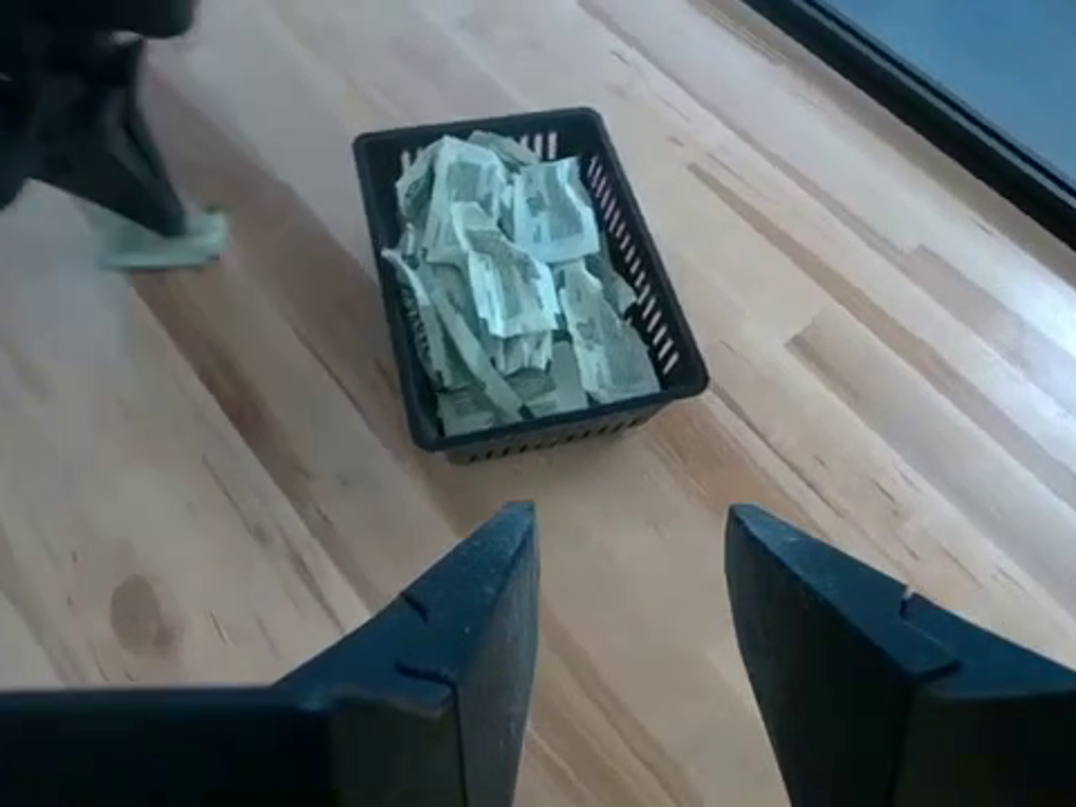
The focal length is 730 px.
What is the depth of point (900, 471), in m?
0.33
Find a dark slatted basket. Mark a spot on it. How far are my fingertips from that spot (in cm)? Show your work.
Where the fingertips would meet: at (644, 528), depth ≈ 10.9 cm
Dark slatted basket: at (563, 133), depth ≈ 33.8 cm
Forward = object depth − fingertip depth = 33.8 − 10.9 = 22.9 cm
Right of the fingertips ≈ -1.5 cm
Down from the fingertips ≈ -14.4 cm
Total distance = √(forward² + right² + down²) = √(22.9² + (-1.5)² + (-14.4)²) = 27.1 cm
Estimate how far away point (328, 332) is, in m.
0.33
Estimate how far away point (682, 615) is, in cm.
28.9
